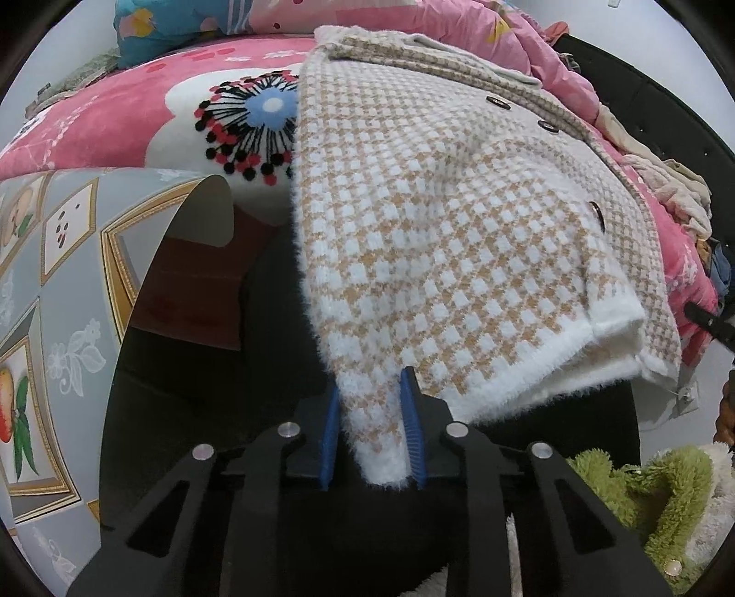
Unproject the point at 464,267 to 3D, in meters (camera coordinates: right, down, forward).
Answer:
(0.045, -0.019, 0.124)

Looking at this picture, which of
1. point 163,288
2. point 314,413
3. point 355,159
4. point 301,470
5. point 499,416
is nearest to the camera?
point 301,470

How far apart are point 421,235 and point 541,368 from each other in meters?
0.080

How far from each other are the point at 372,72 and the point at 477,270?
0.204 metres

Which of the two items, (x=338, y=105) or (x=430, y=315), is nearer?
(x=430, y=315)

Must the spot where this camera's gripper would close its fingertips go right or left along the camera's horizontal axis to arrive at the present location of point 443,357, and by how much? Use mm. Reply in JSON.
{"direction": "right", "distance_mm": 32}

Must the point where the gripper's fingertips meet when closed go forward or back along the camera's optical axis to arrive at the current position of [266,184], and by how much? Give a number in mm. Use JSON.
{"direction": "forward", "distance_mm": 45}

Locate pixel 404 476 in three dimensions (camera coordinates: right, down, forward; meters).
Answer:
(0.014, 0.064, 0.093)

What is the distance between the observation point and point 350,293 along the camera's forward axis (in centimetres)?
11.3

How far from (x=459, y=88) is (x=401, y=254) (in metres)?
0.215

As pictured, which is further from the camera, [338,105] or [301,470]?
[338,105]

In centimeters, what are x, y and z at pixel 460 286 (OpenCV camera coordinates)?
(4.2, -1.0, 12.2)

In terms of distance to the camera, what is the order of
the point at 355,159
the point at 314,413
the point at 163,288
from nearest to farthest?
the point at 314,413 < the point at 355,159 < the point at 163,288

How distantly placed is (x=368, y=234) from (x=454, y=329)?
5.5 cm

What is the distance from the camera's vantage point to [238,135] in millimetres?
156

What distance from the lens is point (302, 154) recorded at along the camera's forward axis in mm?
139

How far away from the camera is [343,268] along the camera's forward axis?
11.6 centimetres

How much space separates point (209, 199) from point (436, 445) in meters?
0.183

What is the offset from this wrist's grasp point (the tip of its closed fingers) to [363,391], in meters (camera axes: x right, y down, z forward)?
(-0.001, -0.004, -0.026)

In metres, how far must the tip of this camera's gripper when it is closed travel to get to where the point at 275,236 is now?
0.137

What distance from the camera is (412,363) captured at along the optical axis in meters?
0.115

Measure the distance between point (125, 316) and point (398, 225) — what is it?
0.429 ft

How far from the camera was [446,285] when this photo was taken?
0.123 metres

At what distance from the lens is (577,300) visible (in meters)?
0.105

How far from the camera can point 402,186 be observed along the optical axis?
13.0 cm

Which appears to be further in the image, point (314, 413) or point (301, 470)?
point (314, 413)

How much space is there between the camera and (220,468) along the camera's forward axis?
6.1 centimetres
